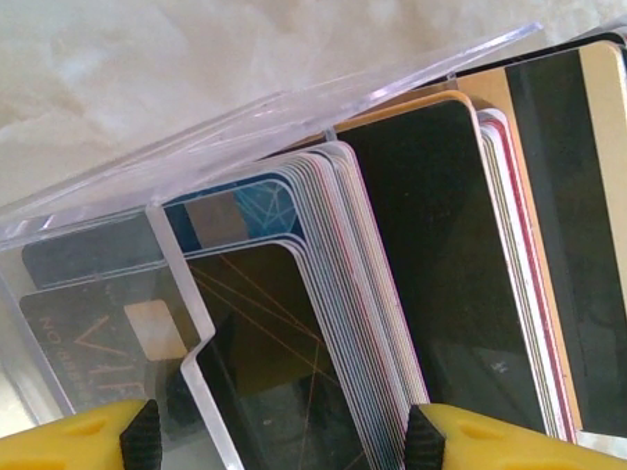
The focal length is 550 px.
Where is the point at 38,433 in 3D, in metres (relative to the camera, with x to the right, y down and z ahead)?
(-0.039, 0.028, 0.075)

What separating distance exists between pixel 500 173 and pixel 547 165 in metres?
0.018

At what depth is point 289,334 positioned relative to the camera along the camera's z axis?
84 mm

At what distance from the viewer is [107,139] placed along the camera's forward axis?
0.383 ft

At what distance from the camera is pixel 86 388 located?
0.103 meters

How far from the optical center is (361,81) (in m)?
0.178

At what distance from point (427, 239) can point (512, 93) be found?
0.036 metres

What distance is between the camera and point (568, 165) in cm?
11.4

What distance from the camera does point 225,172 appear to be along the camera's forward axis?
0.266ft

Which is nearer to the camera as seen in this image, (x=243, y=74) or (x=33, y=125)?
(x=33, y=125)

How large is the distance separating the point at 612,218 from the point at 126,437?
10.3 centimetres

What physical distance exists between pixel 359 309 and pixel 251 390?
0.072ft

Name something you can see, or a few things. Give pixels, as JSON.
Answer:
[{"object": "clear plastic card holder", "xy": [53, 266]}]

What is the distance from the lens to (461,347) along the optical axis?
108 millimetres

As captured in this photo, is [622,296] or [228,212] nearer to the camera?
[228,212]

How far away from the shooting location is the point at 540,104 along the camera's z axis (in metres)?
0.111

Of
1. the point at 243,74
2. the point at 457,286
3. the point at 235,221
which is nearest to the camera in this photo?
the point at 235,221

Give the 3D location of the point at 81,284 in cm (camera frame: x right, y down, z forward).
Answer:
(-4.0, 0.9, 9.2)
